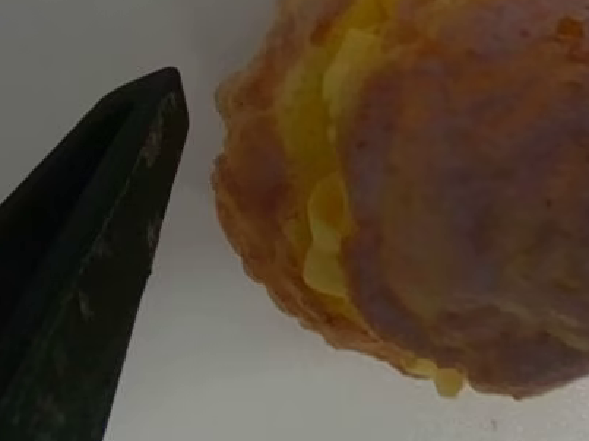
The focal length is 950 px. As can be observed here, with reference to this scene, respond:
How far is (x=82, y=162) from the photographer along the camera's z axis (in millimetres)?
107

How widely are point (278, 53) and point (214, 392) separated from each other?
7.1 centimetres

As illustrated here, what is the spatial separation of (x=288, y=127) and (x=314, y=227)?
1.4 cm

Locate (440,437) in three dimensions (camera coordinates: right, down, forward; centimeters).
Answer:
(2.8, 4.1, 18.1)

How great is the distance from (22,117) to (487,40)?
95 mm

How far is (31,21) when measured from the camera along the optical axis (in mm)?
174

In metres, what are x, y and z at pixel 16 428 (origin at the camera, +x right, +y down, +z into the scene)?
(-0.021, 0.016, 0.081)

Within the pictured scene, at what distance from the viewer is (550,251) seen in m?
0.112

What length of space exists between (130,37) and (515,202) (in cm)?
8.8

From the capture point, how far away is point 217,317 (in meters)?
0.180

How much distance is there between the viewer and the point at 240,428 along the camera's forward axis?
0.183 meters

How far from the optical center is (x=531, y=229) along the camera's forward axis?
0.112 metres

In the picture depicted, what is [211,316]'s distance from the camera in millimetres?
180

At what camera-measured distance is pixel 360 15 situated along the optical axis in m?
0.130

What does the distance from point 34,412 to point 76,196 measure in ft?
0.085

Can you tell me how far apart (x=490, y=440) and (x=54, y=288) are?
0.375 feet

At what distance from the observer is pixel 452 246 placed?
117 mm

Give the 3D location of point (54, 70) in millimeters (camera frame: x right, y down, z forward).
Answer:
(-42, -27, 175)
